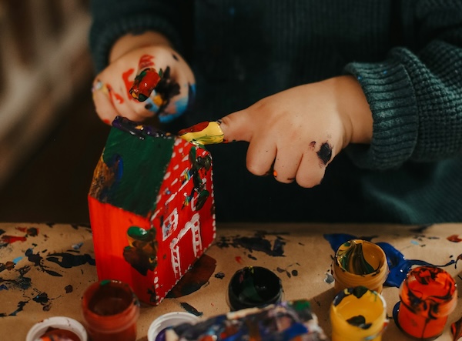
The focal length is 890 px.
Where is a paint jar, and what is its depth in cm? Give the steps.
Location: (359, 265)
Opposite edges: (332, 265), (387, 265)
Size in pixels = 387 - 332 = 55 px
Real size ~ 3.3 cm
Depth = focal length * real size / size in pixels = 890 * 3.3 / 55 = 53.4 cm
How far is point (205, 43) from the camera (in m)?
0.721
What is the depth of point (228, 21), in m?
0.707
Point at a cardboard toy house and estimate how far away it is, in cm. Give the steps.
Location: (150, 208)
Opposite edges: (148, 302), (150, 128)
Size in pixels = sqrt((150 - 148)**2 + (302 - 128)**2) = 174 px
Real size ~ 10.1 cm
Depth = focal length * real size / size in pixels = 890 * 10.1 / 174 = 51.7 cm
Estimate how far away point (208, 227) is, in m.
0.569
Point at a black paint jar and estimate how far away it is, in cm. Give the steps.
Location: (254, 288)
Opposite edges: (228, 292), (281, 284)
Size in pixels = sqrt((281 - 228)**2 + (292 - 284)**2) = 54 px
Real size ~ 3.1 cm
Depth = focal length * real size / size in pixels = 890 * 3.1 / 54 = 51.1 cm
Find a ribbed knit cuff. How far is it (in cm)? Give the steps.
Location: (386, 115)
Opposite edges: (385, 61), (387, 168)
Size in pixels = sqrt((387 - 385)**2 + (168 - 61)**2) = 107 px
Real size ~ 7.2 cm
Depth = focal length * real size / size in pixels = 890 * 7.2 / 107 = 59.9 cm
